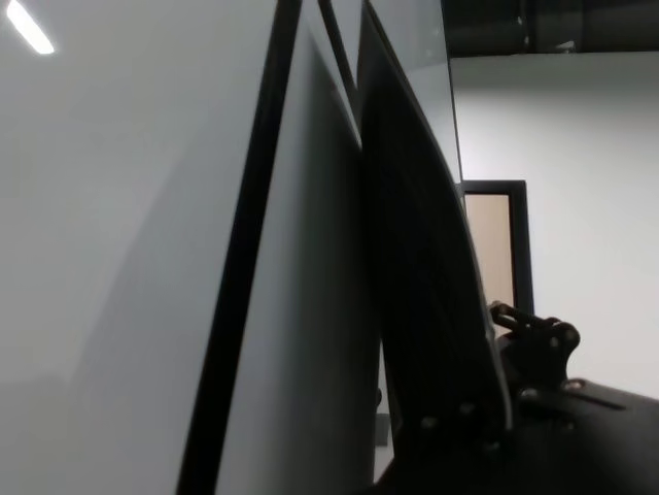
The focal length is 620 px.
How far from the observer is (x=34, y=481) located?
88 mm

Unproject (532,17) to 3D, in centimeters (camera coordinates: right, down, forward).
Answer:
(64.8, -80.2, 207.3)

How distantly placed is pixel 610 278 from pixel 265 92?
181.3 centimetres

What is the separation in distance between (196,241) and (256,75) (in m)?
0.056

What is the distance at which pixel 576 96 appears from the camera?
208.4 centimetres

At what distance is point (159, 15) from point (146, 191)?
36 mm

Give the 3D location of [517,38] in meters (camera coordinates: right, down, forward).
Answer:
(0.617, -0.754, 2.139)

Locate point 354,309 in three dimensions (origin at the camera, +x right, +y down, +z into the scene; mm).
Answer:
(7, 21, 257)

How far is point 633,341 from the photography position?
171.0 centimetres

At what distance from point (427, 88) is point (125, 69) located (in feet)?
1.574

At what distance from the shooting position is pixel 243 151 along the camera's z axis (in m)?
0.154

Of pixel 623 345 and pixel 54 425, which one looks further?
pixel 623 345

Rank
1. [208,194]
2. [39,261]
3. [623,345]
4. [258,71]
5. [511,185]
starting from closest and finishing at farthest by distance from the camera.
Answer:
[39,261], [208,194], [258,71], [623,345], [511,185]

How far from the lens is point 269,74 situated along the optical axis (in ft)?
0.566

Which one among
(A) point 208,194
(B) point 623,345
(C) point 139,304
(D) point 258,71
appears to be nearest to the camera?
(C) point 139,304

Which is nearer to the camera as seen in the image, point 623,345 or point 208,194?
point 208,194

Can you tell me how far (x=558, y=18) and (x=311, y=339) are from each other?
2166mm

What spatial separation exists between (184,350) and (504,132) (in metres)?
2.066

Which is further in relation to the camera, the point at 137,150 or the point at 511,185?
the point at 511,185

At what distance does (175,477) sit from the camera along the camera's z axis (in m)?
0.121

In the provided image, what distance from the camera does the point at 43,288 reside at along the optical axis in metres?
0.091

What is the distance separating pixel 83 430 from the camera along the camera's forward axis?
9.7cm

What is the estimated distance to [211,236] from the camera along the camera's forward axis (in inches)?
5.42
